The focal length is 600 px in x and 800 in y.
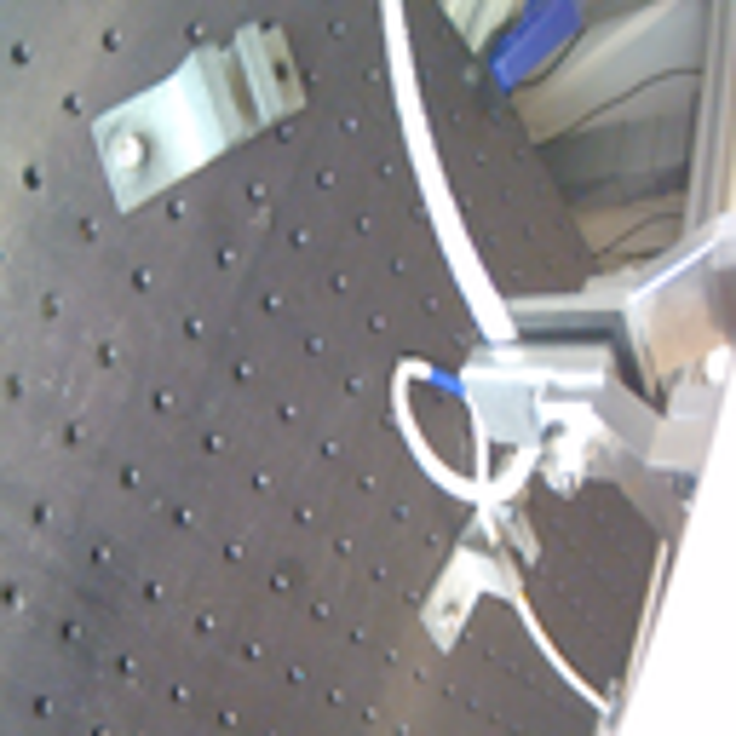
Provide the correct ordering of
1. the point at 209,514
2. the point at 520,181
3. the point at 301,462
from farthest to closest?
1. the point at 520,181
2. the point at 301,462
3. the point at 209,514

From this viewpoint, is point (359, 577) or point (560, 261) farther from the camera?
point (560, 261)

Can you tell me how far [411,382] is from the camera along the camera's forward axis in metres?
0.300

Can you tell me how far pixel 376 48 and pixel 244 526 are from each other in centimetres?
18.0

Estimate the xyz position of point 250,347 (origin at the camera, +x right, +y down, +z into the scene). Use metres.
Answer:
(-0.046, -0.006, 0.246)

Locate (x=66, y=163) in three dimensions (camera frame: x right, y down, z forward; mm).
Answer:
(-108, -55, 198)

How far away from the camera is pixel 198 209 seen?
0.755 ft

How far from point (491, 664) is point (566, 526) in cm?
9.0

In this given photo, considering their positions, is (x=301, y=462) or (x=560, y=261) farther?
(x=560, y=261)

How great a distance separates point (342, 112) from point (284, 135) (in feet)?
0.103

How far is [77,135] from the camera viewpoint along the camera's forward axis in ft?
0.656

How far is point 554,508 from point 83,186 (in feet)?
1.012

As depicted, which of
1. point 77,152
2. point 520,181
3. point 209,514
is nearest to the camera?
point 77,152

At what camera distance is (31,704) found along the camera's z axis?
191mm

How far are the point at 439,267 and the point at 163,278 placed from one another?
145 millimetres

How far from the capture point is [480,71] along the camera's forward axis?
31.9 centimetres

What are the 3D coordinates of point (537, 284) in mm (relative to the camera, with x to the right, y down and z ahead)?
(108, -38, 360)

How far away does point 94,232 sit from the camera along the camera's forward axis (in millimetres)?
207

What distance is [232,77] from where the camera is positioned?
9.10 inches

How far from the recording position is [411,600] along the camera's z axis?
303mm

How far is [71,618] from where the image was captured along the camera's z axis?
20.1 centimetres

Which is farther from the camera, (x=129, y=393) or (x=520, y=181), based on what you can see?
(x=520, y=181)

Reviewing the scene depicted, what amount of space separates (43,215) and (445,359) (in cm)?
20.1
